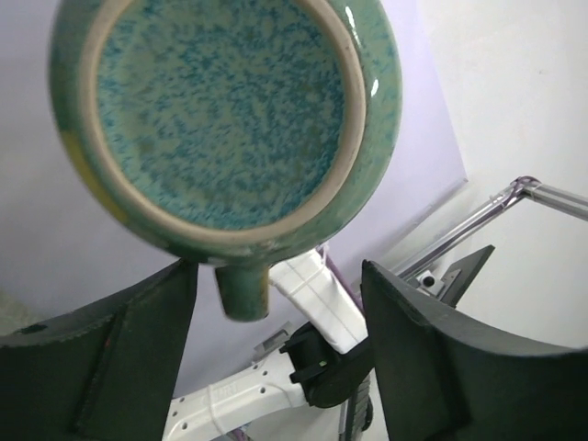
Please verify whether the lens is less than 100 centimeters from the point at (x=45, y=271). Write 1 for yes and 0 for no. 1
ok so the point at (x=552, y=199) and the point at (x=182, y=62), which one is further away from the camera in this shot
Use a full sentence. Comparing the point at (x=552, y=199) with the point at (x=182, y=62), the object at greater depth is the point at (x=552, y=199).
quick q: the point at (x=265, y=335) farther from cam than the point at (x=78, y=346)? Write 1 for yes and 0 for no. 1
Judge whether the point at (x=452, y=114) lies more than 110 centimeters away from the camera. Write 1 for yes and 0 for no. 0
